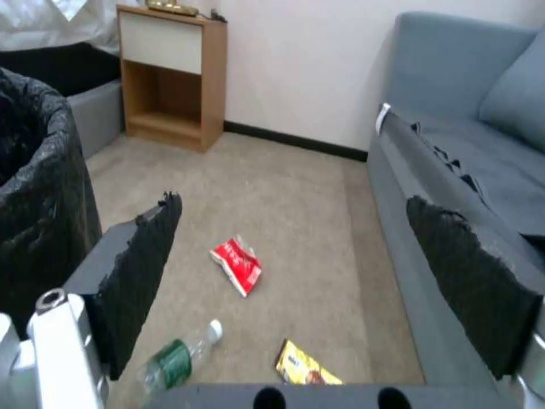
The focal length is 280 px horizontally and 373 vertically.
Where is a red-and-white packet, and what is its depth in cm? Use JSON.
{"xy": [238, 265], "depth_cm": 74.9}
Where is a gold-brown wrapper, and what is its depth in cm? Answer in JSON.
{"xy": [306, 364], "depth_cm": 56.1}
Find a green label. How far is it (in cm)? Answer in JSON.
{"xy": [176, 358], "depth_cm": 48.3}
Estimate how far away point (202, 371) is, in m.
0.545
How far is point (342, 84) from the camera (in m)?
1.449
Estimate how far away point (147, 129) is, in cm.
134.3
